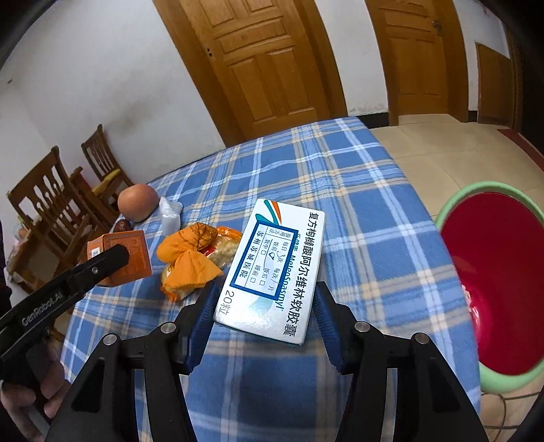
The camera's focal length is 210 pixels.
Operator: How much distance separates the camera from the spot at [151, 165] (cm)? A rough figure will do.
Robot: Around 163 cm
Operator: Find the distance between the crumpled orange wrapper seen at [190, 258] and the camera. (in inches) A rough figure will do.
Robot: Around 7 in
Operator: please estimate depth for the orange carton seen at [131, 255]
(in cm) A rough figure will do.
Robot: Around 15 cm
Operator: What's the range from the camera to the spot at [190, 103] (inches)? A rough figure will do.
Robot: Around 49 in
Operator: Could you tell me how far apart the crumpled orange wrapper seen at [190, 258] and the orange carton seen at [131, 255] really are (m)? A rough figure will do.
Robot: Around 0.05 m
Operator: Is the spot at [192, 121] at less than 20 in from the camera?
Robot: No
